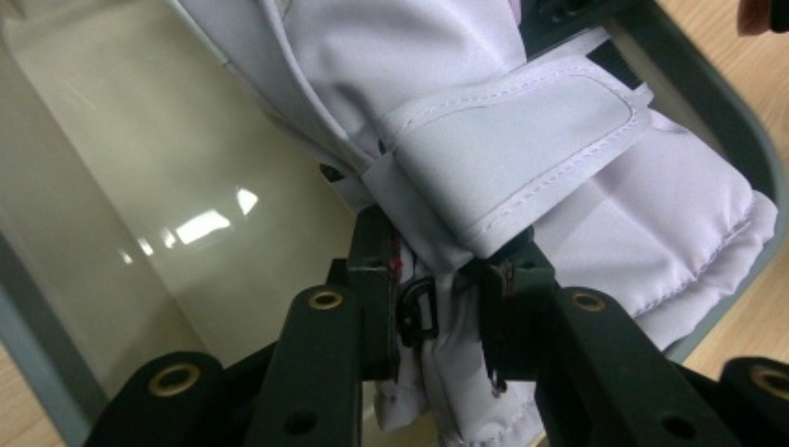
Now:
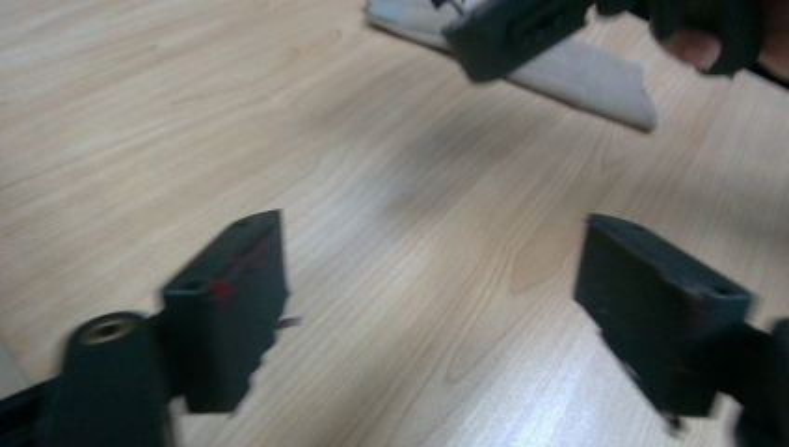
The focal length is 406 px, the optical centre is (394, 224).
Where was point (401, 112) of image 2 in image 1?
out of view
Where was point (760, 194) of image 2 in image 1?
out of view
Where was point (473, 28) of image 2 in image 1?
out of view
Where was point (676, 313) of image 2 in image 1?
on the gripper
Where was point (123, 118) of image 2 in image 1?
out of view
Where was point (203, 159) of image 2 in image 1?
out of view
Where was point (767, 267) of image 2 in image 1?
out of view
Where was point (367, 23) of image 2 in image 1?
out of view
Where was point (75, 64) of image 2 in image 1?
out of view
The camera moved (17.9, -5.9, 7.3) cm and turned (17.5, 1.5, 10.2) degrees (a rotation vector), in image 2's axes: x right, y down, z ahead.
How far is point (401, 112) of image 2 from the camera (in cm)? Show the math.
Match in image 1: out of view, so can't triangulate
Depth by eye ≈ 27.5 cm
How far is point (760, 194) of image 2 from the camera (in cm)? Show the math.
Match in image 1: out of view, so can't triangulate
Depth by eye ≈ 28.4 cm
